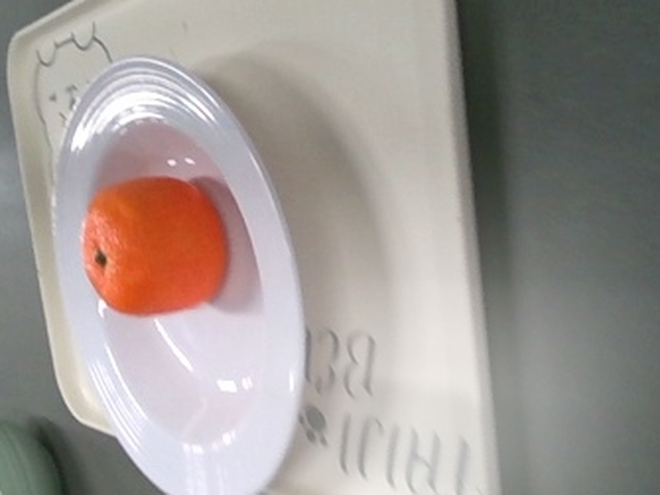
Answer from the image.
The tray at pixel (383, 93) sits 28.8 cm from the camera.
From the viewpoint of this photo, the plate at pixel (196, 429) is 38.8 cm away.
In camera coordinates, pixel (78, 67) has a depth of 46.6 cm.
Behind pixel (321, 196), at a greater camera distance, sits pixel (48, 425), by 27.9 cm.
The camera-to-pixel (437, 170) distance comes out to 27.3 cm.
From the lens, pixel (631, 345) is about 23.1 cm away.
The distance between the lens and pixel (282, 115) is 33.4 cm.
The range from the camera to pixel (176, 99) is 33.5 cm.
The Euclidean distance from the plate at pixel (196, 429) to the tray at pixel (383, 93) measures 20.1 cm.
